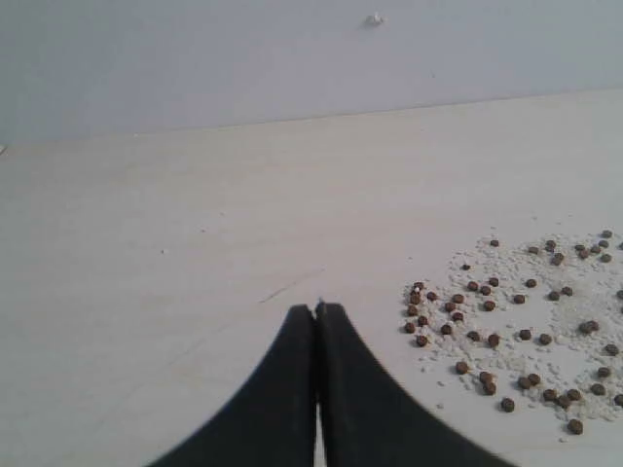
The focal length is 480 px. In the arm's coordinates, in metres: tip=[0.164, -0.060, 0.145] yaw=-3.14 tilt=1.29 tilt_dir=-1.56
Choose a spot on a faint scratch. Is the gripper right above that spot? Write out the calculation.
Faint scratch: at (293, 283)
Spot straight below the gripper: below the picture
Error right in the picture ~ -0.020 m
Error up in the picture ~ 0.206 m
Picture right, in the arm's axes = (cos(yaw), sin(yaw)) = (cos(-3.14), sin(-3.14)) = (-1.000, -0.002)
Picture up, in the arm's axes = (-sin(yaw), cos(yaw)) = (0.002, -1.000)
Move = error right * picture right + error up * picture up = -0.020 * (-1.000, -0.002) + 0.206 * (0.002, -1.000) = (0.020, -0.206) m
Goal = tip + move = (0.164, -0.060) + (0.020, -0.206) = (0.184, -0.266) m
Distance to move = sqrt(0.020**2 + (-0.206)**2) = 0.207 m
Lined up (within 0.02 m)? 0.207 >= 0.02, so no
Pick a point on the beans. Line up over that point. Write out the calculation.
Beans: at (526, 335)
Spot straight below the gripper: below the picture
Error right in the picture ~ 0.142 m
Error up in the picture ~ 0.139 m
Picture right, in the arm's axes = (cos(yaw), sin(yaw)) = (cos(-3.14), sin(-3.14)) = (-1.000, -0.002)
Picture up, in the arm's axes = (-sin(yaw), cos(yaw)) = (0.002, -1.000)
Move = error right * picture right + error up * picture up = 0.142 * (-1.000, -0.002) + 0.139 * (0.002, -1.000) = (-0.142, -0.139) m
Goal = tip + move = (0.164, -0.060) + (-0.142, -0.139) = (0.022, -0.199) m
Distance to move = sqrt((-0.142)**2 + (-0.139)**2) = 0.199 m
Lined up before the move (within 0.02 m)? 0.199 >= 0.02, so no
